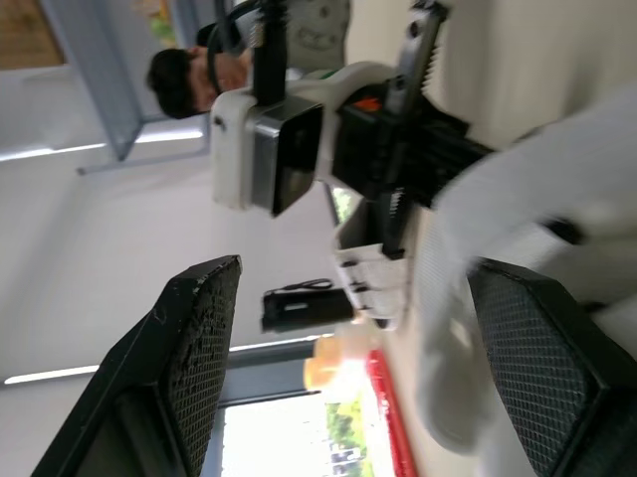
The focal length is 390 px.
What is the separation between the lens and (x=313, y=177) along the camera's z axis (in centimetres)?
19.0

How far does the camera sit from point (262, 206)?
0.17 meters

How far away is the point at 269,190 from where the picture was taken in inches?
6.32

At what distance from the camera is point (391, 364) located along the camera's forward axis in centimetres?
55.0

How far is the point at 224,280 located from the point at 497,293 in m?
0.06

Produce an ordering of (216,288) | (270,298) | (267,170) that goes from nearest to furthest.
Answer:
(216,288), (267,170), (270,298)

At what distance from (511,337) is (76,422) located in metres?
0.08

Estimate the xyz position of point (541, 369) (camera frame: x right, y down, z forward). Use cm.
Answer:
(4.1, 2.4, 7.0)

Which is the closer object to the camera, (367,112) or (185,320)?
(185,320)

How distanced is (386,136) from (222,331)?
0.398ft

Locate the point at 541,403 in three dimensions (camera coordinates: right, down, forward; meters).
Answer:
(0.041, 0.030, 0.070)

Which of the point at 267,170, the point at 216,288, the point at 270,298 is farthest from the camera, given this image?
the point at 270,298

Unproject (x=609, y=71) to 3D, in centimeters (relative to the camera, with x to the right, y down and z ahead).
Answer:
(10.0, -5.8, 13.2)

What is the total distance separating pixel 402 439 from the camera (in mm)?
512

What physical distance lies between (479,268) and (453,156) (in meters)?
0.10

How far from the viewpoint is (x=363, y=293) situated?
42.5 centimetres

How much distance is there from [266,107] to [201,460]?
12.6cm

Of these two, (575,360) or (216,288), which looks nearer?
(575,360)

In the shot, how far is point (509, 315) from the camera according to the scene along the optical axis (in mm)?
81

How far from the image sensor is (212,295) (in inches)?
3.11

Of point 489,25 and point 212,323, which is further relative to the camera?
point 489,25

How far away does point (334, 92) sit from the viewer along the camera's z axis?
179 mm

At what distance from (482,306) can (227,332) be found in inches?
2.43
